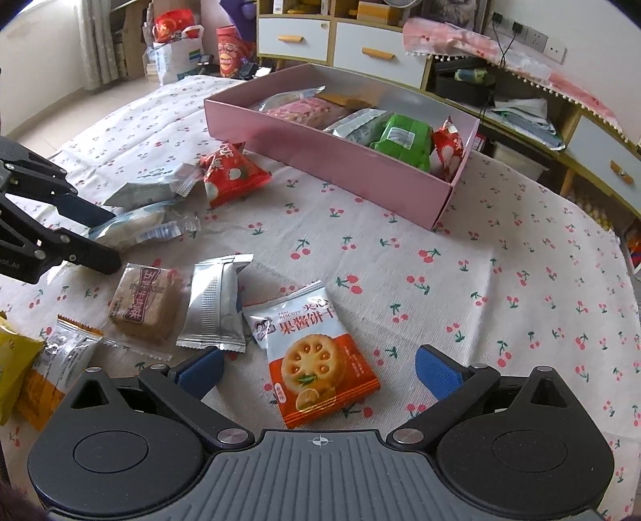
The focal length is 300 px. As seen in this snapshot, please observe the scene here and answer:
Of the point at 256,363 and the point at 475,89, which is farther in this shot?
the point at 475,89

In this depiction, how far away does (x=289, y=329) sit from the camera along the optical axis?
15.4cm

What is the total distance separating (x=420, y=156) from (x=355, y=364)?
16.5 cm

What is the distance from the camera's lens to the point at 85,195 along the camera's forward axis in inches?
8.91

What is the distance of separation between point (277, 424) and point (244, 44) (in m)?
1.605

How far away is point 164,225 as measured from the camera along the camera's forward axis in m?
0.185

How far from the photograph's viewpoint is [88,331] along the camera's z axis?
0.134 metres

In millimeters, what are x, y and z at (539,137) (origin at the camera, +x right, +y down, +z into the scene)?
(713, -456, 708)

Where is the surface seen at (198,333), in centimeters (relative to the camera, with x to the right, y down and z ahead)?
(-6.6, 3.0, 15.0)

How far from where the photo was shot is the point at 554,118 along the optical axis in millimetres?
728

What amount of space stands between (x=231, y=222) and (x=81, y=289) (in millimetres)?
125

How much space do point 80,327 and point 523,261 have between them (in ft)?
1.086

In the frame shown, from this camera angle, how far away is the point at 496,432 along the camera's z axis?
0.167 feet

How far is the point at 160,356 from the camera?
143 millimetres

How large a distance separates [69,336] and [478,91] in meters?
1.122

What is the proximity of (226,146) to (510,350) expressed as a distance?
10.46 inches

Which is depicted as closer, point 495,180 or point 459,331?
point 459,331

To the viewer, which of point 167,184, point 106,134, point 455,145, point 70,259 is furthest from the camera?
point 106,134

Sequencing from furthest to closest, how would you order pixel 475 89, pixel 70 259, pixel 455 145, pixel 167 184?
1. pixel 475 89
2. pixel 455 145
3. pixel 167 184
4. pixel 70 259

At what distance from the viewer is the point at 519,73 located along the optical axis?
24.58 inches

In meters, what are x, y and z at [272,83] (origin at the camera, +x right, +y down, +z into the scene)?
(-0.062, -0.241, 0.314)

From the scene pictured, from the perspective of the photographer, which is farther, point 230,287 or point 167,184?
point 167,184

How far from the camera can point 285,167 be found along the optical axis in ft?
0.840
